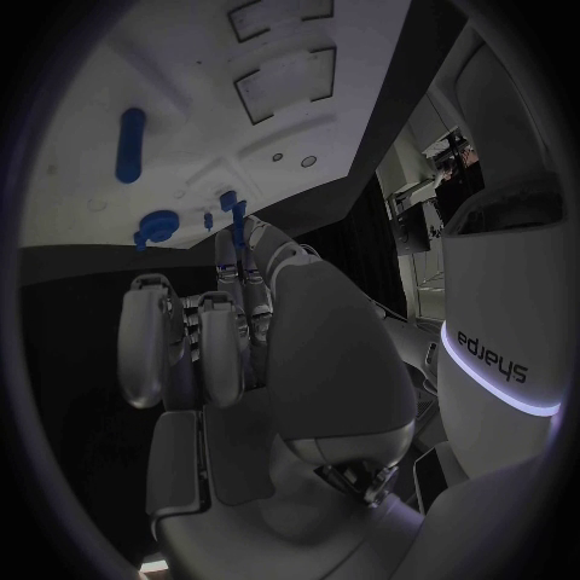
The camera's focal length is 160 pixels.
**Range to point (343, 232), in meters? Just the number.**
1.398

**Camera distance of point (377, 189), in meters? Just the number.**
1.243

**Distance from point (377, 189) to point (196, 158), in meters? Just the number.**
1.588

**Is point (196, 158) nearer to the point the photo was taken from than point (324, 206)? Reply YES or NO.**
YES.

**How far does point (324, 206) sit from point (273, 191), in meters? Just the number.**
0.228

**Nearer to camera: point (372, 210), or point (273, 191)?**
point (273, 191)

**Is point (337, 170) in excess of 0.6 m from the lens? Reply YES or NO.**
NO.

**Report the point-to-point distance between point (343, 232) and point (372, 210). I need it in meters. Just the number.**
0.323

